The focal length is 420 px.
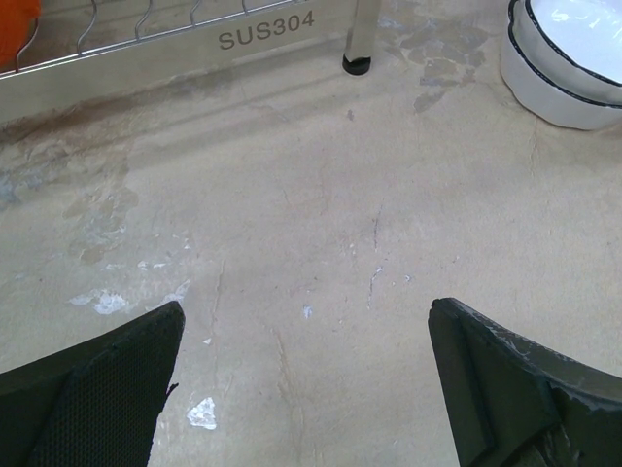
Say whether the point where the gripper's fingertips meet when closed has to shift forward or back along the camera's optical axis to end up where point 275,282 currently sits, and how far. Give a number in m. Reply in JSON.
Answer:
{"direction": "forward", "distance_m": 0.126}

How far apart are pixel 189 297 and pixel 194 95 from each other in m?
0.160

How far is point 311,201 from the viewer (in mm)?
297

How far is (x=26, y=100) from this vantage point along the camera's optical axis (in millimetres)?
252

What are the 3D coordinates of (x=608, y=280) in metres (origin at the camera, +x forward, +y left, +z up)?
(0.278, -0.209, -0.033)

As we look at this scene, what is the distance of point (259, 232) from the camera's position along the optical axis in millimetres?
288

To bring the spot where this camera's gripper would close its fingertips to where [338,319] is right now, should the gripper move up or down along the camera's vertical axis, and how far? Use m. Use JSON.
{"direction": "down", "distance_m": 0.028}

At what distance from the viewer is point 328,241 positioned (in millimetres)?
286

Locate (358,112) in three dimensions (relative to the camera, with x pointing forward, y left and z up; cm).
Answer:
(32.9, -3.8, 9.5)

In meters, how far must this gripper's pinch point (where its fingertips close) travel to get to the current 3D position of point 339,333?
0.121

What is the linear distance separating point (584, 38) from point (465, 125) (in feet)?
0.411

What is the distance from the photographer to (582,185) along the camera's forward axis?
30.7 cm

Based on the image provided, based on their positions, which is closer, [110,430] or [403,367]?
[110,430]

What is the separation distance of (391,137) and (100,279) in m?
0.227

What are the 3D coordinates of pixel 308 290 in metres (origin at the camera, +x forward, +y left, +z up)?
(0.273, 0.001, -0.037)

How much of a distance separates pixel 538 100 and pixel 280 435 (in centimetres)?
30.1

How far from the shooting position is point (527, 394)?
7.8 centimetres

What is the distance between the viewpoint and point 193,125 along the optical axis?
0.320m

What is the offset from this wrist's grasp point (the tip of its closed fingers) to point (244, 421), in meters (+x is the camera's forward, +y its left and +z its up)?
(0.094, 0.039, -0.082)

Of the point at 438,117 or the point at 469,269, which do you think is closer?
the point at 469,269

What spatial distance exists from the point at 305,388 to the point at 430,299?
9.8 cm

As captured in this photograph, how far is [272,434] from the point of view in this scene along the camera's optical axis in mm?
240

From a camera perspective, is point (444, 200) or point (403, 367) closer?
point (403, 367)

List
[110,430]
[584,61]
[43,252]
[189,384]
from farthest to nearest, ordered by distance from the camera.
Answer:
[584,61]
[43,252]
[189,384]
[110,430]

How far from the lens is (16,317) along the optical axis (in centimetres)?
26.3

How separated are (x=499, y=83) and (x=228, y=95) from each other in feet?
0.735

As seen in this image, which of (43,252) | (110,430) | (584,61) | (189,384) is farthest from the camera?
(584,61)
